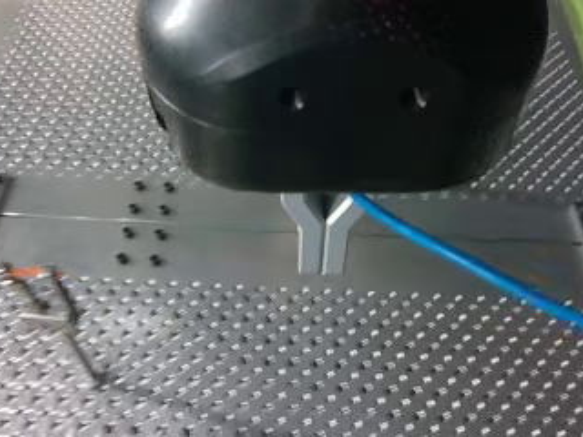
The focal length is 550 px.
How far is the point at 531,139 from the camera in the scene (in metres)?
0.641

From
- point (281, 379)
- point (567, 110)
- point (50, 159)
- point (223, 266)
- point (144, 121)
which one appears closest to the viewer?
point (281, 379)

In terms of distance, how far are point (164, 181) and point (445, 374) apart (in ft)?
1.080

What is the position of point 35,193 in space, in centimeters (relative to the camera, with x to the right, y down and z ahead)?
(-25.7, -2.5, 55.2)

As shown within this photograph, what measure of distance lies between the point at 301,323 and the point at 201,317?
0.089m

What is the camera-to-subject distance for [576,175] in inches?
23.99

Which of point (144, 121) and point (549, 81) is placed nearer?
point (144, 121)

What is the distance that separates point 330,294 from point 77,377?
225 millimetres

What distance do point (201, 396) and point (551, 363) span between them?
29.4 cm

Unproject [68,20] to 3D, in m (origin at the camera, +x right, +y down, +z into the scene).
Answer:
(-0.293, -0.259, 0.732)

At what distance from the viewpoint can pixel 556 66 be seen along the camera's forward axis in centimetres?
72.6

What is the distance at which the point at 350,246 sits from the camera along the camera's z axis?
0.537 meters

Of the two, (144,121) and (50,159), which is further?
(144,121)

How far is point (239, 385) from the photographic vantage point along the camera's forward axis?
0.448 m

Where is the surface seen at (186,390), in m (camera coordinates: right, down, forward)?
(-0.084, 0.138, 0.440)

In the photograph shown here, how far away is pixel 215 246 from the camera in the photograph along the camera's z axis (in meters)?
0.527

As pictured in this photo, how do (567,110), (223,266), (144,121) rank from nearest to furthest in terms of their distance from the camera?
1. (223,266)
2. (144,121)
3. (567,110)

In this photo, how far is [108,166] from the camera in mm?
581

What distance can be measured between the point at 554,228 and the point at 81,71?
56.2cm

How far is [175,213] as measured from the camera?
0.548 metres

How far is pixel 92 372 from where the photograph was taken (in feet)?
1.409

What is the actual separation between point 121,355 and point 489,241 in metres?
0.361
